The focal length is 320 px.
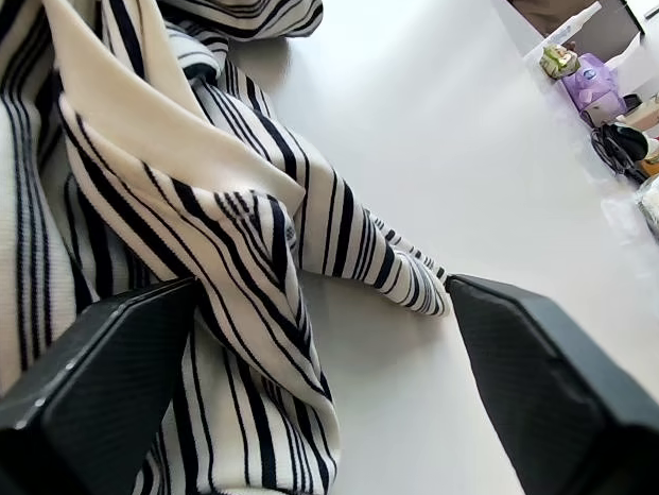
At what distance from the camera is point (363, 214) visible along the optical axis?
0.142 meters

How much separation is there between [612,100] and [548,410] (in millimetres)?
899

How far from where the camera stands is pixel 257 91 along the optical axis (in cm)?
16.5

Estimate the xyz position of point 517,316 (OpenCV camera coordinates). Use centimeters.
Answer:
(3.8, 1.4, 6.5)

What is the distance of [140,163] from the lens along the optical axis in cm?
8.0

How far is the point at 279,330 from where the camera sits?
0.093 metres

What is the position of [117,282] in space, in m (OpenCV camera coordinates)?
(-0.061, 0.010, 0.091)

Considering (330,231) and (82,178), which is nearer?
(82,178)

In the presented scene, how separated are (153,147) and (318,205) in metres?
0.059

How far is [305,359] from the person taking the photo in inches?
3.77

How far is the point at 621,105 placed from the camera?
0.697 meters

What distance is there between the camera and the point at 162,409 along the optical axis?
7.6 cm

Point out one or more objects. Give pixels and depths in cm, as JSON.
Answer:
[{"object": "striped folds", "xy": [232, 191], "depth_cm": 8.2}]

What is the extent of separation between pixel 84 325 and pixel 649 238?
0.810m

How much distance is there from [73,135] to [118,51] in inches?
1.11

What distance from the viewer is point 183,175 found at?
0.083 metres

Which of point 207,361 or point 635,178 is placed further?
point 635,178

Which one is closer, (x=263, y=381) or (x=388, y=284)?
(x=263, y=381)
